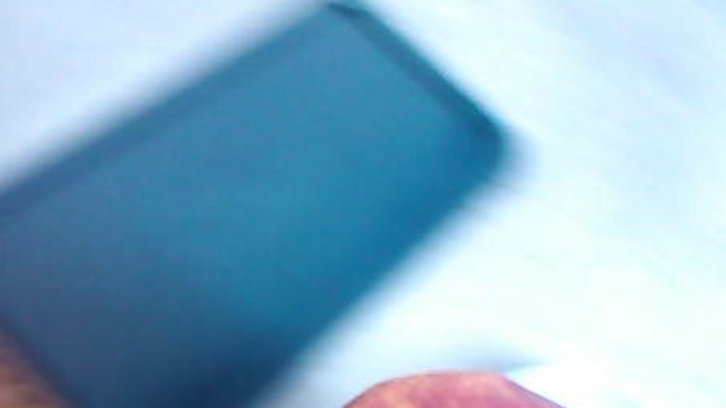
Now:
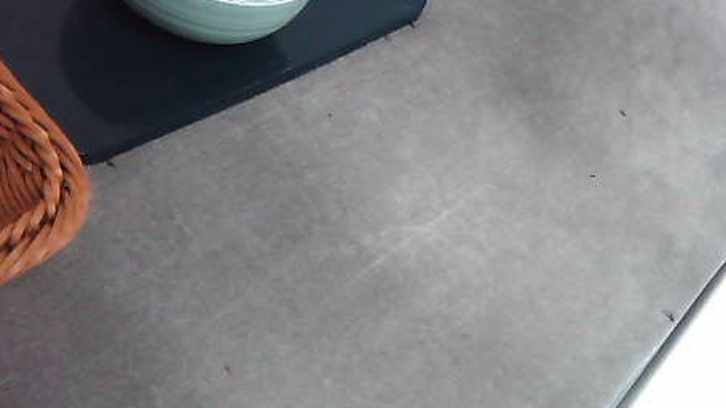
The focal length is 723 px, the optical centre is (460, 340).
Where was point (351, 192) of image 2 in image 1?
out of view
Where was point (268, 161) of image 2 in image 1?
hidden
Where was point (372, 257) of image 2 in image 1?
out of view
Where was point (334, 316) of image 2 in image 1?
out of view
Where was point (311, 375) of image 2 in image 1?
out of view
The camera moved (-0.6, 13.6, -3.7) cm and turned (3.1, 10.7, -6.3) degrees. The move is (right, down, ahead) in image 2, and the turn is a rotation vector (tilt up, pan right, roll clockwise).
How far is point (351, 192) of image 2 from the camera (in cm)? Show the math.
Same point in image 1: out of view, so can't triangulate
Depth ≈ 39.0 cm
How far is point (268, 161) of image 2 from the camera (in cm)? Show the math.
Same point in image 1: hidden, so can't triangulate
Depth ≈ 37.3 cm
